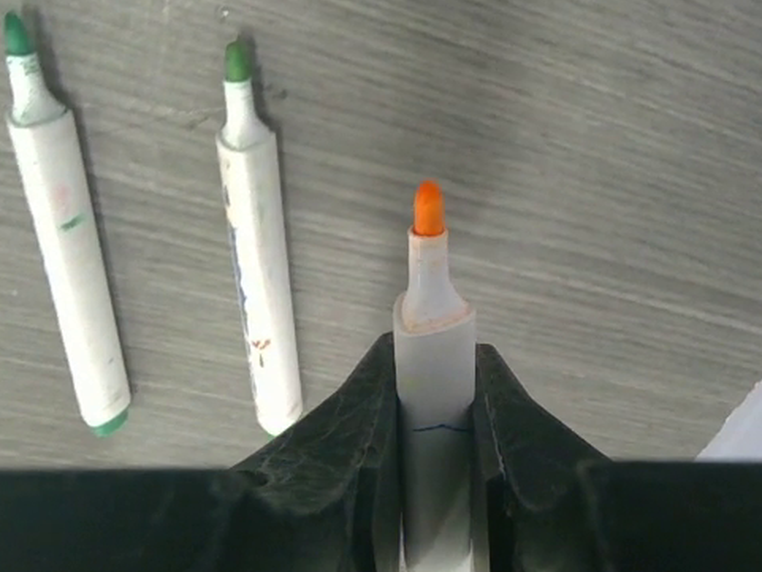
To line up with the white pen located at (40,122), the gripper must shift left.
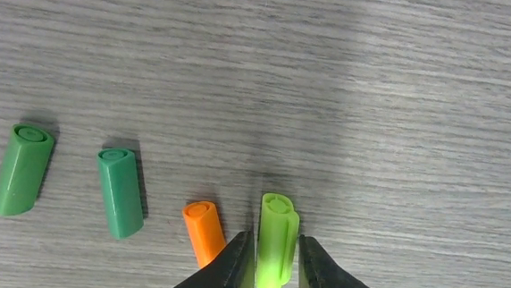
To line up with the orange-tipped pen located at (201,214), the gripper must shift left.
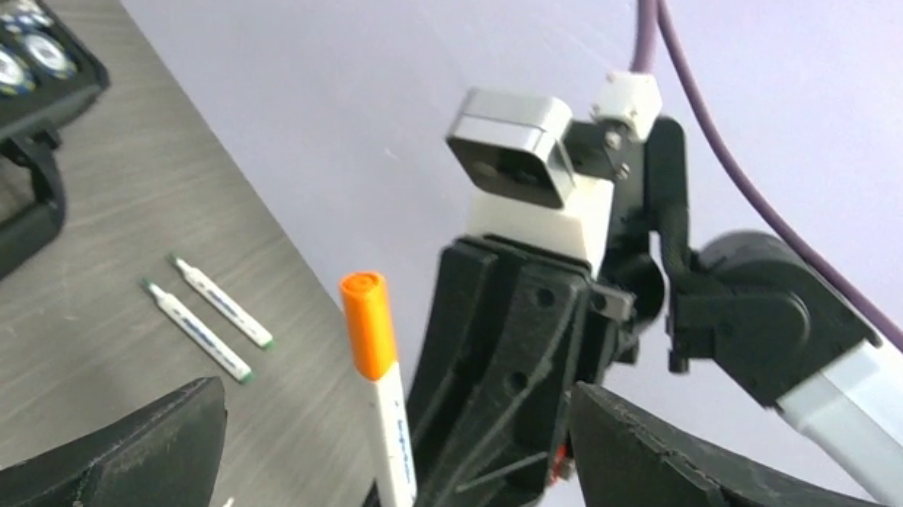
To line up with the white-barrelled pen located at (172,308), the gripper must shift left.
